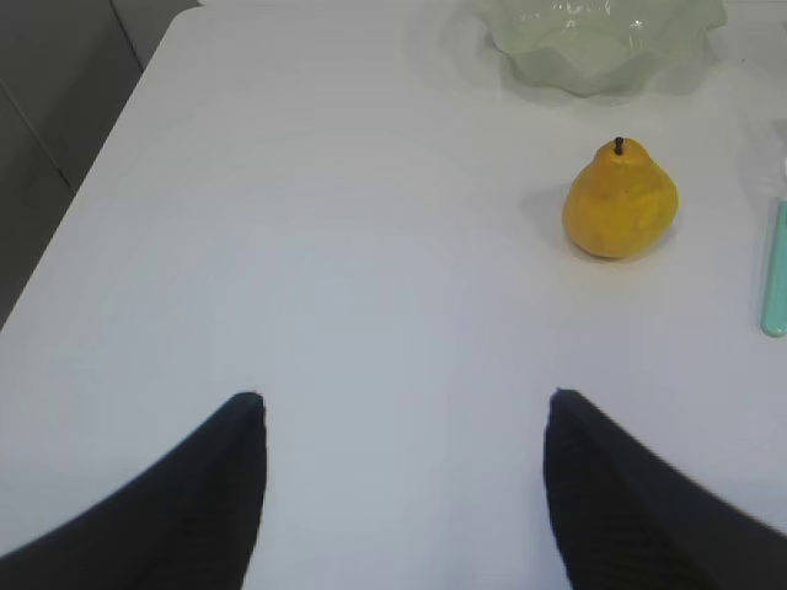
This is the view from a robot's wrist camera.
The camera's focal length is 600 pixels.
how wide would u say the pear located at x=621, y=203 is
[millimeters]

70 millimeters

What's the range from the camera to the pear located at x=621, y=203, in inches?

15.1 inches

